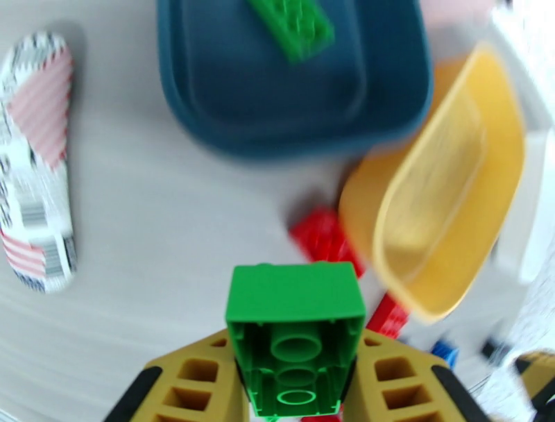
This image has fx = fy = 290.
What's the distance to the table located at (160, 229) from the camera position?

Around 7.0 inches.

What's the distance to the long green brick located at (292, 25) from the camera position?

Around 6.4 inches.

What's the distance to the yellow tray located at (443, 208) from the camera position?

Around 11.0 inches.

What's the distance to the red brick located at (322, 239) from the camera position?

Around 8.0 inches.

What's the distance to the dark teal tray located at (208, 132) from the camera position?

Around 4.6 inches.

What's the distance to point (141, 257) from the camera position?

Around 6.9 inches.

